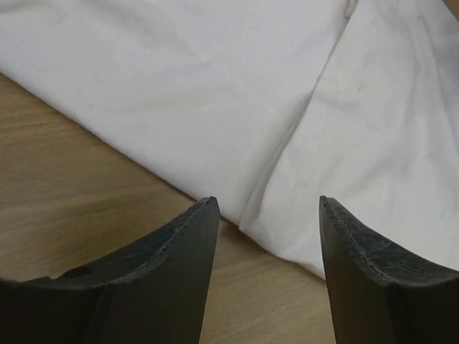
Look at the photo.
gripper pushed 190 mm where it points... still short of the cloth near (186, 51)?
no
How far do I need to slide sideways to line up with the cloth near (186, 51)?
54 mm left
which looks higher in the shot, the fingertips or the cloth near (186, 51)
the cloth near (186, 51)
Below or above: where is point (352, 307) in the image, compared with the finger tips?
below
